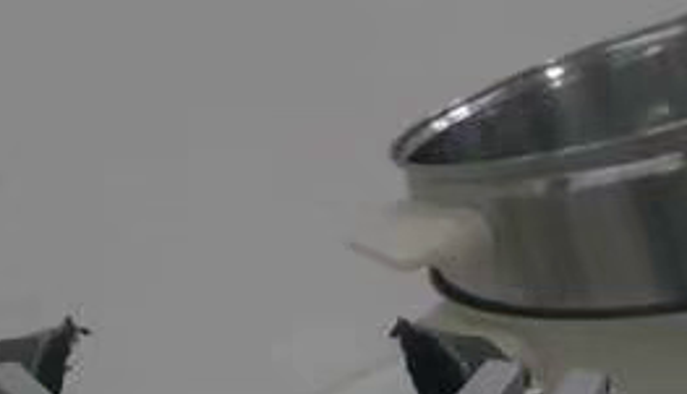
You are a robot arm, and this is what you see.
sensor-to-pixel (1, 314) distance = 62.2 centimetres.
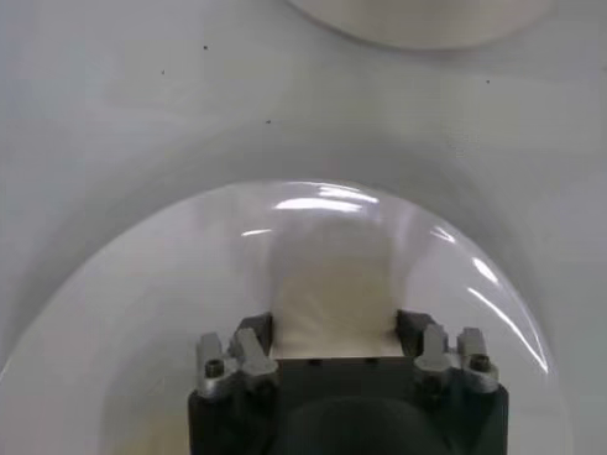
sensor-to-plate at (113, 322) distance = 21.7 centimetres.
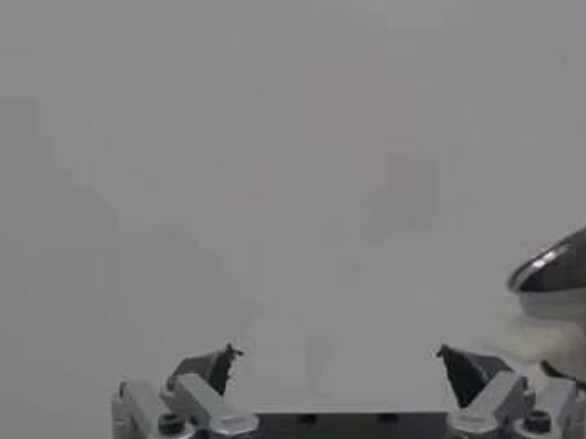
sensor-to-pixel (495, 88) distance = 72.2 centimetres.
